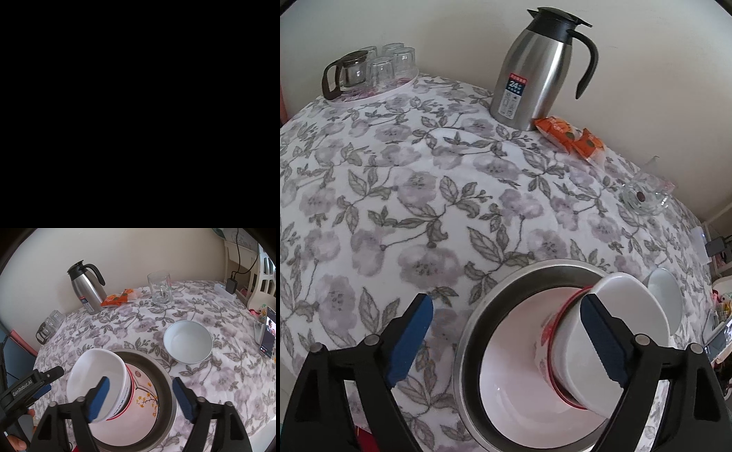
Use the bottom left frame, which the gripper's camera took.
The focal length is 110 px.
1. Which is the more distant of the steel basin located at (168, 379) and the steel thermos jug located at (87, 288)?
The steel thermos jug
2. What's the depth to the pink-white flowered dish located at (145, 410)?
18.0 cm
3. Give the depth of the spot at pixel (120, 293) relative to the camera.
49.7 cm
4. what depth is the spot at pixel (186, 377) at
22.3 cm
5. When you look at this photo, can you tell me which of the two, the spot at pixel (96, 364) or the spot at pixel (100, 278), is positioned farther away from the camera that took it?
The spot at pixel (100, 278)
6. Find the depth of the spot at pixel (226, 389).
17.4 cm
